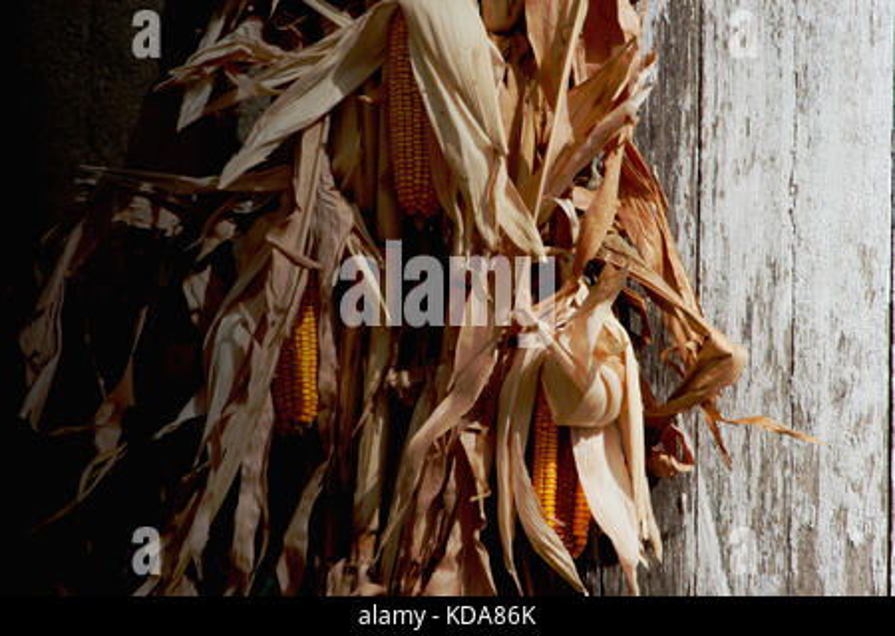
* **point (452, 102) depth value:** 48.3 inches
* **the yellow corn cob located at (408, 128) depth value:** 49.4 inches
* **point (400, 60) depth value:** 49.7 inches
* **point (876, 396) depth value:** 58.6 inches
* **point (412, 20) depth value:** 48.8 inches
